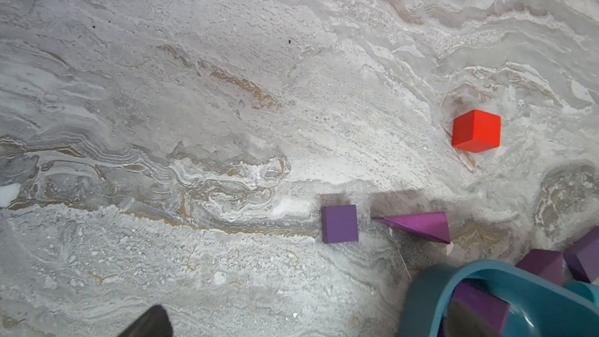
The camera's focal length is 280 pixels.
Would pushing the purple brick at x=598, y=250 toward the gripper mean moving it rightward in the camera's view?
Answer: No
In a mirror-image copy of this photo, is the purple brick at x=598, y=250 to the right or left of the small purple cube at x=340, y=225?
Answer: Left
